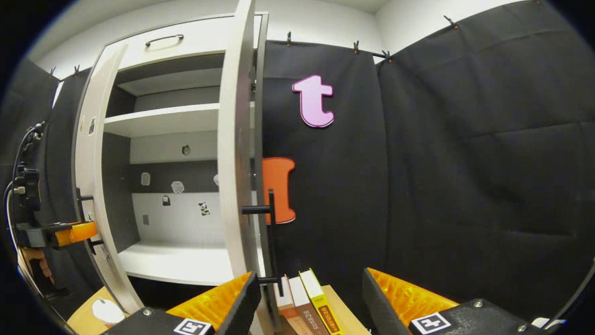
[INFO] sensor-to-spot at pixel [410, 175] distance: 1035 mm.
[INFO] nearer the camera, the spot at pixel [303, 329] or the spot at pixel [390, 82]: The spot at pixel [303, 329].
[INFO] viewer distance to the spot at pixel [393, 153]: 1126 mm.
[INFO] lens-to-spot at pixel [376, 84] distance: 1115 mm.
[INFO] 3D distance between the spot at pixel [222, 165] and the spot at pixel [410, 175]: 1076 mm.
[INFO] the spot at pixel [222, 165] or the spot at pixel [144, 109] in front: The spot at pixel [222, 165].
